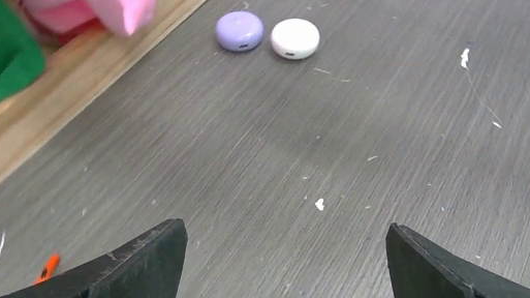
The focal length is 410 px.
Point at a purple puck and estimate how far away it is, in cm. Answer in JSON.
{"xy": [239, 29], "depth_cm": 40.6}
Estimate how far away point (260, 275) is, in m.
0.29
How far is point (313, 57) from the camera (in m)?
0.41
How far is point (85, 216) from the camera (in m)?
0.31
